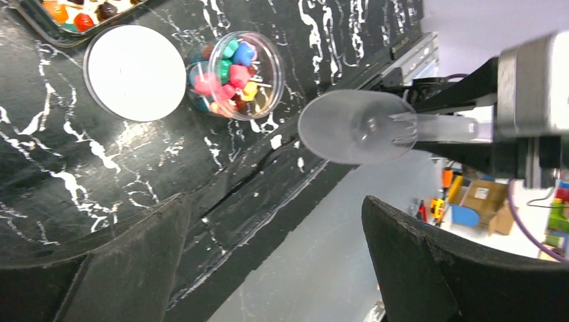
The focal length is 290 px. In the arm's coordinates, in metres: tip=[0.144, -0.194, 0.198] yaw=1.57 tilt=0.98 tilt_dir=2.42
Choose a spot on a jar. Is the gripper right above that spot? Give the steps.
Jar: pixel (233, 68)
Going straight down, the gripper lands at: (142, 154)
Error right in the picture ≈ 0.076 m
Error up in the picture ≈ 0.080 m
Picture right, in the arm's axes = (cos(yaw), sin(yaw)) = (cos(1.57), sin(1.57)) = (0.001, 1.000)
Picture up, in the arm's axes = (-sin(yaw), cos(yaw)) = (-1.000, 0.001)
Move = error right × picture right + error up × picture up = 0.076 × (0.001, 1.000) + 0.080 × (-1.000, 0.001) = (-0.080, 0.076) m
Goal = tip + move = (0.144, -0.194) + (-0.080, 0.076) = (0.064, -0.118) m
Distance to move = √((-0.080)² + 0.076²) = 0.110 m
Lined up (within 0.02 m)? 0.110 ≥ 0.02, so no
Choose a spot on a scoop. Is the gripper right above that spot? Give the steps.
Scoop: pixel (362, 127)
Going straight down, the gripper lands at: (142, 154)
Error right in the picture ≈ 0.115 m
Error up in the picture ≈ 0.029 m
Picture right, in the arm's axes = (cos(yaw), sin(yaw)) = (cos(1.57), sin(1.57)) = (0.001, 1.000)
Picture up, in the arm's axes = (-sin(yaw), cos(yaw)) = (-1.000, 0.001)
Move = error right × picture right + error up × picture up = 0.115 × (0.001, 1.000) + 0.029 × (-1.000, 0.001) = (-0.029, 0.115) m
Goal = tip + move = (0.144, -0.194) + (-0.029, 0.115) = (0.115, -0.079) m
Distance to move = √((-0.029)² + 0.115²) = 0.119 m
Lined up (within 0.02 m)? 0.119 ≥ 0.02, so no
